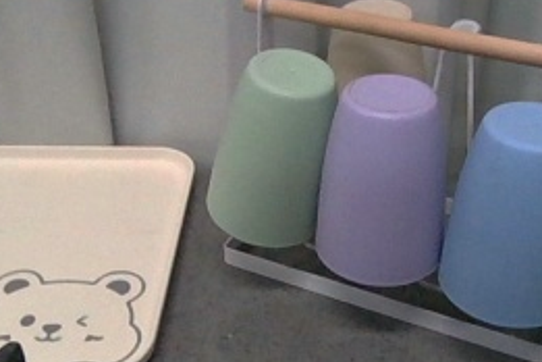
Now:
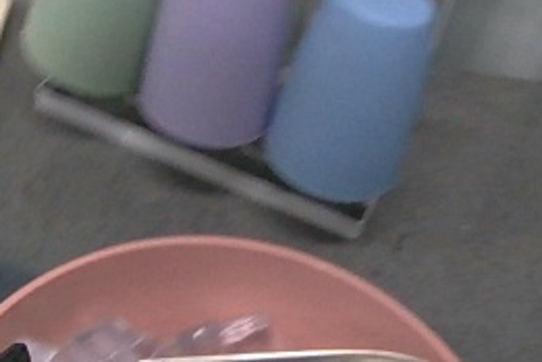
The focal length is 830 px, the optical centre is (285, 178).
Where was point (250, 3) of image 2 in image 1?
[406, 149]
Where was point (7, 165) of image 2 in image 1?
[202, 321]
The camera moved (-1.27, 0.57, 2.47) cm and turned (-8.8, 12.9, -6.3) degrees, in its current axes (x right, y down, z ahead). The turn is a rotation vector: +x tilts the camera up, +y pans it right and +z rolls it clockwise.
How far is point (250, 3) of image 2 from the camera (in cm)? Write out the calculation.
Same point in image 1: (406, 149)
Lens distortion: small
With the camera's turn undone = (406, 149) rotated by (8.8, -12.9, 6.3) degrees = (228, 23)
Disparity in x = 228 - 250 = -22 px
Pixels from centre = 228 - 285 = -57 px
Depth = (focal length * move right - pixels from centre * move ahead) / disparity = (830 * (-1.27) - (-57) * 2.47) / (-22) = (-1054.1 - (-140.79)) / (-22) = -913.31 / (-22) = 41.5 cm
